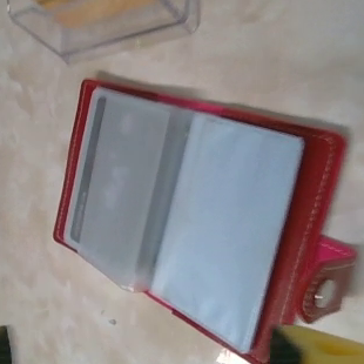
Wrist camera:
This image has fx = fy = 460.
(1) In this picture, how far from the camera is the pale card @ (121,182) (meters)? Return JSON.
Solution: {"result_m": 0.247}
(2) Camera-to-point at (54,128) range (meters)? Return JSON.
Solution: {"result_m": 0.304}
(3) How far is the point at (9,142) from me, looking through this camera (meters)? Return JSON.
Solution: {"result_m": 0.340}
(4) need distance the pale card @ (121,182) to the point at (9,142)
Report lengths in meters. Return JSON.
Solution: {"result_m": 0.139}
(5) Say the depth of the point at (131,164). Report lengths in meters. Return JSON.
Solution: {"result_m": 0.241}
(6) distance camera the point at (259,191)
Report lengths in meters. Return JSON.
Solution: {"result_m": 0.197}
